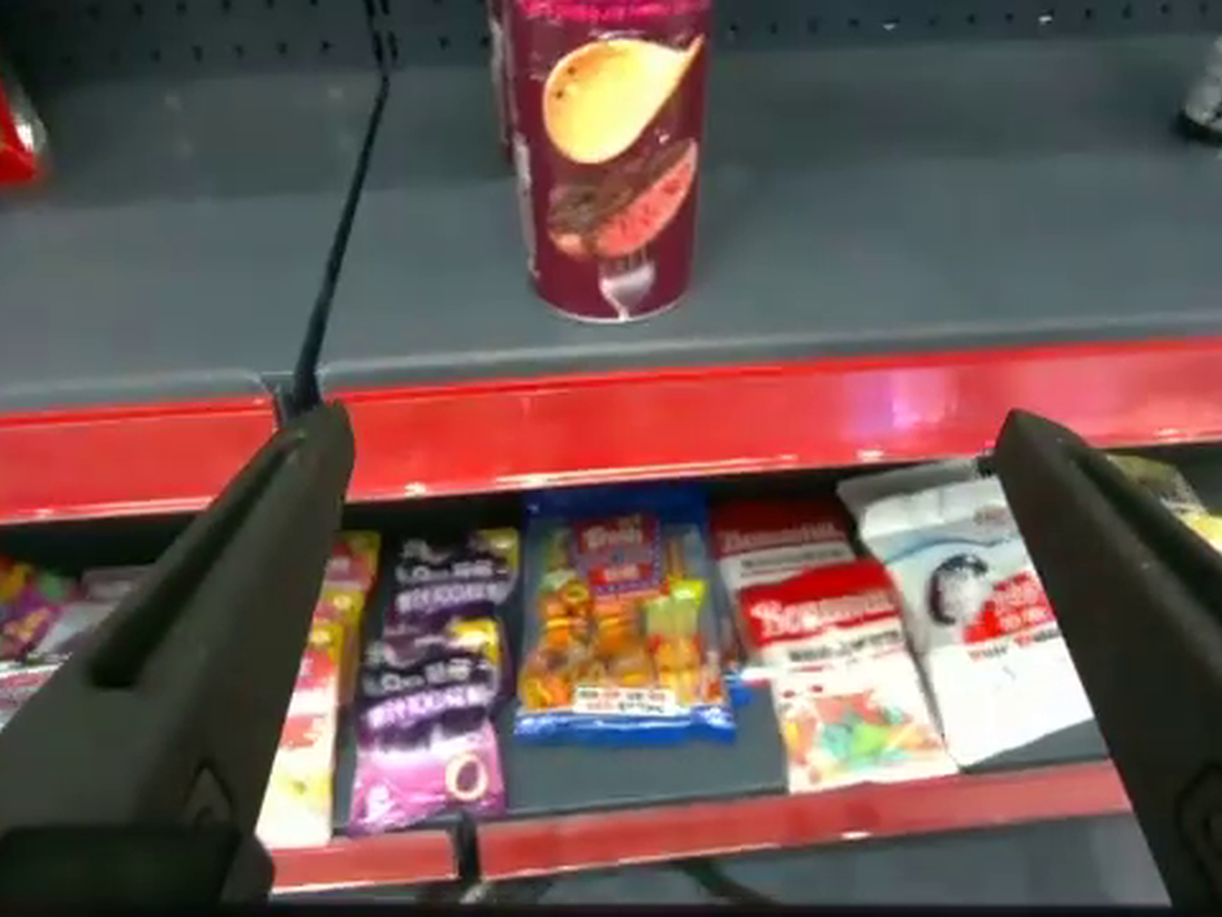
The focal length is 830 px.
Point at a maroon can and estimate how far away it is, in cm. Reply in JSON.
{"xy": [609, 54], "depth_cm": 24.6}
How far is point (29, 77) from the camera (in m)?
0.485
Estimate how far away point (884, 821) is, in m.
0.623
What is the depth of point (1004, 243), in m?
0.347
